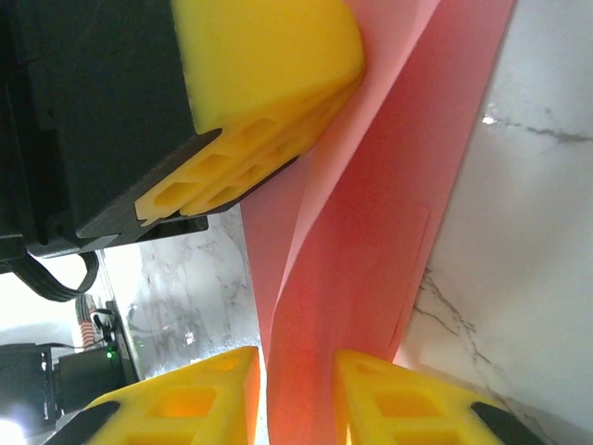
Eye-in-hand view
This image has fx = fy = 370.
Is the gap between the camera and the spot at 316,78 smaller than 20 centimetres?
yes

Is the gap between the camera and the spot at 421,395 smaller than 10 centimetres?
yes

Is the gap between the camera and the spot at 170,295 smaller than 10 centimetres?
no

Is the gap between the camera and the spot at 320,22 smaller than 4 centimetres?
no

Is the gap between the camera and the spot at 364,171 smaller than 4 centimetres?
no

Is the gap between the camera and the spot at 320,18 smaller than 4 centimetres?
no

